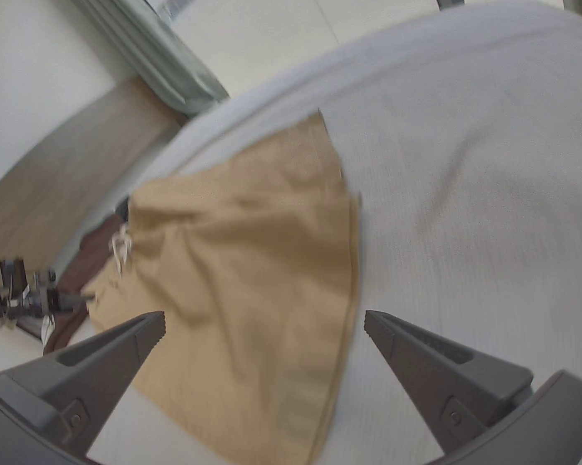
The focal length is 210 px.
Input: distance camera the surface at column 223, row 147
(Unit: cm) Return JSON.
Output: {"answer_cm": 47.3}
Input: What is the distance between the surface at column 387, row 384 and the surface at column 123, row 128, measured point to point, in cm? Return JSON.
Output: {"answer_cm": 133.0}
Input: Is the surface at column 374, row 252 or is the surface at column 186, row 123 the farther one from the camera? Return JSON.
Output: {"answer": "surface at column 186, row 123"}
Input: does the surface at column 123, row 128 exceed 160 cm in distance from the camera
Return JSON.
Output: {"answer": false}
